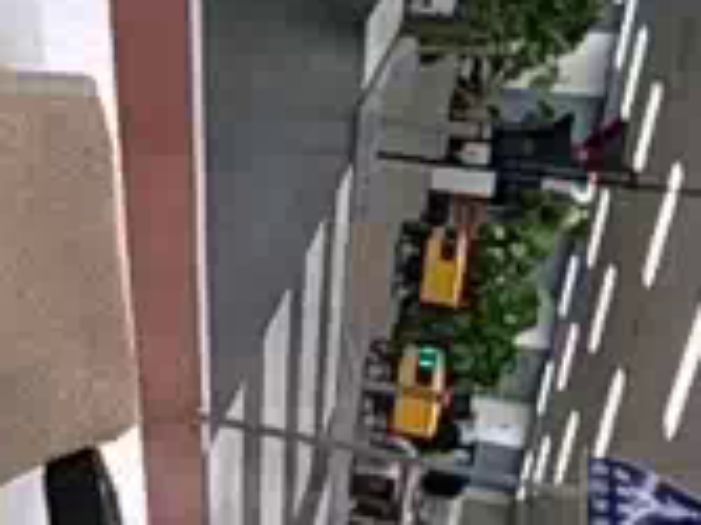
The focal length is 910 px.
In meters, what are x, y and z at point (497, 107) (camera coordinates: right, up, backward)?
(1.678, 1.827, -11.343)

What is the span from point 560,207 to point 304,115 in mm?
9132

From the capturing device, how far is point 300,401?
20.198ft

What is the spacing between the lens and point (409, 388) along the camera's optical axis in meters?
8.050

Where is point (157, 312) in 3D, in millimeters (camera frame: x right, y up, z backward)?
(-693, -180, -3190)

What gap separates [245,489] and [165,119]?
2564 mm

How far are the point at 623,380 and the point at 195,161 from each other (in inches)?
282.40

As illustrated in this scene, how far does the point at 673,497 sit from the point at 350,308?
177.88 inches

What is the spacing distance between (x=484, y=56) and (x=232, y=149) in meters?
5.832

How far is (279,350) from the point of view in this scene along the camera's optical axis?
522.7 cm

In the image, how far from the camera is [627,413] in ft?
30.308

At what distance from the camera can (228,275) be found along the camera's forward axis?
4033mm

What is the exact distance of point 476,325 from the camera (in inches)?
441.94

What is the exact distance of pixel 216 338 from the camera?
395.6 centimetres

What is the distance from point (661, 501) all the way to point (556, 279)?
11.067m

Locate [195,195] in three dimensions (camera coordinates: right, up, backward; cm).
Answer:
(-59.2, 25.3, -340.8)

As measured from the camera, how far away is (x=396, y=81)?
808.3cm

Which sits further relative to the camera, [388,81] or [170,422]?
[388,81]

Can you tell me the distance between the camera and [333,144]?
6.116 metres
